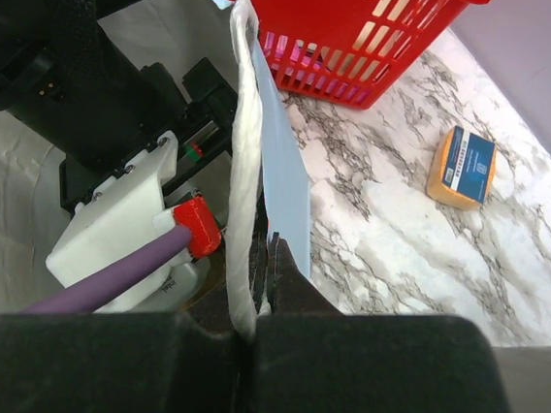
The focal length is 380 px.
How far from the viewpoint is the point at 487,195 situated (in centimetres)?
51.4

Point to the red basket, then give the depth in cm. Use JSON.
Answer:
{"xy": [400, 32], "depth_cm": 38.0}

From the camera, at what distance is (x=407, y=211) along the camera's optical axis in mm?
483

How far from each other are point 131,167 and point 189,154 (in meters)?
0.03

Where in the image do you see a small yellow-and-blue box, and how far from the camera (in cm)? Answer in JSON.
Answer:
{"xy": [463, 168], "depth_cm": 48.1}

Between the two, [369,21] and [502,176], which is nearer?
[369,21]

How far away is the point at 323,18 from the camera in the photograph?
0.38 metres

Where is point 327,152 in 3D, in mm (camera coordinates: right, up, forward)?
(68, 70, 495)

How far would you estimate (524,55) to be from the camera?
54.7 cm

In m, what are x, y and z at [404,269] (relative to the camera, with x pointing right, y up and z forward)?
(0.154, -0.075, 0.454)

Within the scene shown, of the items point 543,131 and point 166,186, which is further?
point 543,131

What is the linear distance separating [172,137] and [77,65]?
47 millimetres

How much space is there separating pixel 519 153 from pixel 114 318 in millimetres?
647

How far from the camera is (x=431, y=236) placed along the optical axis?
476 mm

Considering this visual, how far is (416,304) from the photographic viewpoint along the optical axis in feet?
1.44

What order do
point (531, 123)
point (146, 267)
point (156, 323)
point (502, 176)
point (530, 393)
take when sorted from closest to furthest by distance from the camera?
point (156, 323) → point (146, 267) → point (530, 393) → point (502, 176) → point (531, 123)

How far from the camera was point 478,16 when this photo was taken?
0.58 m

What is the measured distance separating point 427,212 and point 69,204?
1.384 ft

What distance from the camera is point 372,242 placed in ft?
1.51
